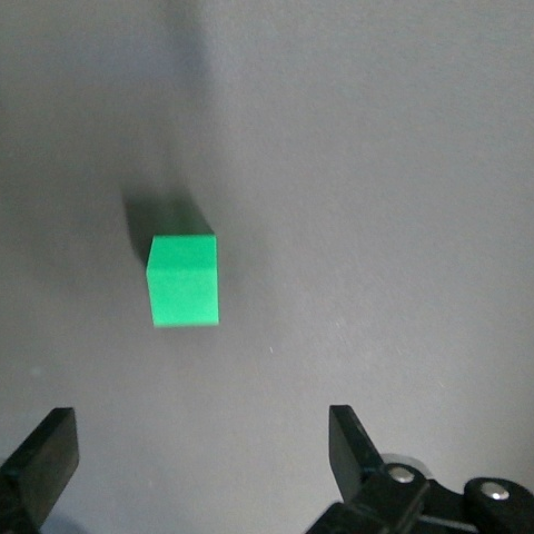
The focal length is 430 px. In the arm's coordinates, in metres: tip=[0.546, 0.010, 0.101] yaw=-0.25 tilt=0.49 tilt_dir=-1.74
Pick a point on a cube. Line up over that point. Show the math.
Cube: pixel (185, 282)
Spot straight below the gripper: (204, 316)
Offset right in the image ≈ -0.009 m
Offset up in the image ≈ 0.022 m
Image right, in the arm's axes = (cos(yaw), sin(yaw)) = (cos(-0.25), sin(-0.25)) = (0.969, -0.247)
Image up, in the arm's axes = (-sin(yaw), cos(yaw)) = (0.247, 0.969)
Move = offset right · image right + offset up · image up = -0.009 · (0.969, -0.247) + 0.022 · (0.247, 0.969) = (-0.003, 0.024) m
New position = tip + move = (0.546, 0.010) + (-0.003, 0.024) = (0.543, 0.034) m
Length of the move = √((-0.003)² + 0.024²) = 0.024 m
Lined up to begin with (within 0.02 m)? 0.024 ≥ 0.02, so no
